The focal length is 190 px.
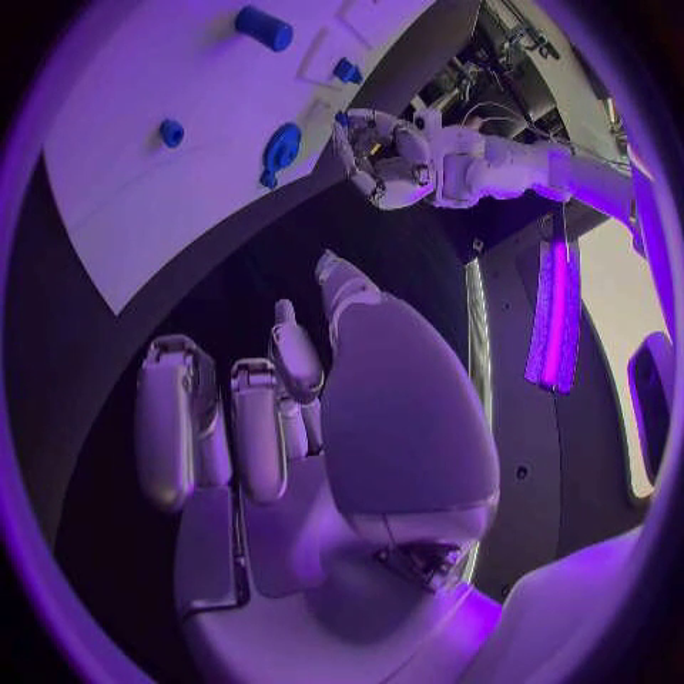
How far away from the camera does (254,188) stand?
22.9 centimetres

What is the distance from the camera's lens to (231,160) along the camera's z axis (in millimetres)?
150

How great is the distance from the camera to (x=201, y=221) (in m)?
0.177

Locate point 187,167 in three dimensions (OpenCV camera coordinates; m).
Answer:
(-0.128, -0.120, 0.108)

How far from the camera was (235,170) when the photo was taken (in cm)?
16.7

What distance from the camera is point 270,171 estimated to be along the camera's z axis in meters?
0.211

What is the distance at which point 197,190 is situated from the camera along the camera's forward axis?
5.42 inches

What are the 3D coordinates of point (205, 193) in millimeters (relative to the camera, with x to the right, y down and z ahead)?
(-139, -127, 152)

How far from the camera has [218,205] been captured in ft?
0.612

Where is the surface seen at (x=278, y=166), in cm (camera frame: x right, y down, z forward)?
(-7.8, -19.0, 21.0)

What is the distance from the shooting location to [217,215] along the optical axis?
0.650ft

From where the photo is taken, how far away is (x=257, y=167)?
0.197 m
